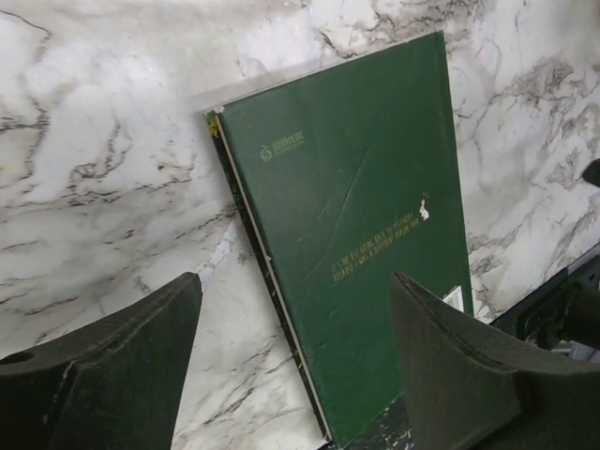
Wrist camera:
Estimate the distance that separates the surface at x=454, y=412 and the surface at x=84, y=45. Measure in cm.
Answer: 16.2
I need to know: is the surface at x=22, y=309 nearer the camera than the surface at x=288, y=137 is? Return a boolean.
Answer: true
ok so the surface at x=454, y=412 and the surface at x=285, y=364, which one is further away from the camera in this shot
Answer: surface at x=285, y=364
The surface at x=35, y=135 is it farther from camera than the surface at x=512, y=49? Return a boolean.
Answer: false
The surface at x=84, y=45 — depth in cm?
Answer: 14.6
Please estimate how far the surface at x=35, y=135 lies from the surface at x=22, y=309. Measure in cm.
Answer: 6.4
